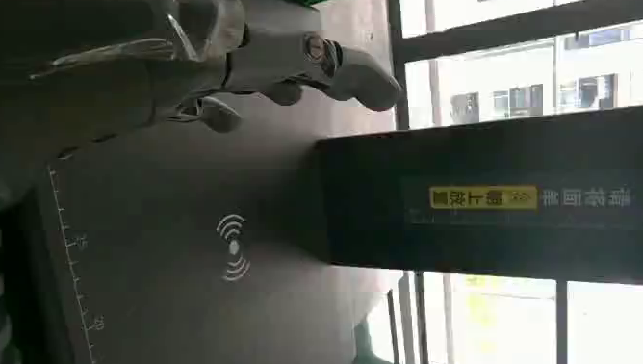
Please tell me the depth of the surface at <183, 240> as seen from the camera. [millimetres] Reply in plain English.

Along the camera's viewing axis, the surface at <183, 240> is 307 millimetres out.

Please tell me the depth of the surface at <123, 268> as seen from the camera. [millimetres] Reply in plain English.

Along the camera's viewing axis, the surface at <123, 268> is 253 millimetres out.

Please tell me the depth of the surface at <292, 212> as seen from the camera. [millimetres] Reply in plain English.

Along the camera's viewing axis, the surface at <292, 212> is 480 millimetres out.

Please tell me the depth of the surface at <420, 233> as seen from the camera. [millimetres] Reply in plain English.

Along the camera's viewing axis, the surface at <420, 233> is 498 millimetres out.

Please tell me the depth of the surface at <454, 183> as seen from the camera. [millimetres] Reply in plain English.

Along the camera's viewing axis, the surface at <454, 183> is 465 millimetres out.

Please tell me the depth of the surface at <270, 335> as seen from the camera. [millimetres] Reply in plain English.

Along the camera's viewing axis, the surface at <270, 335> is 430 millimetres out.

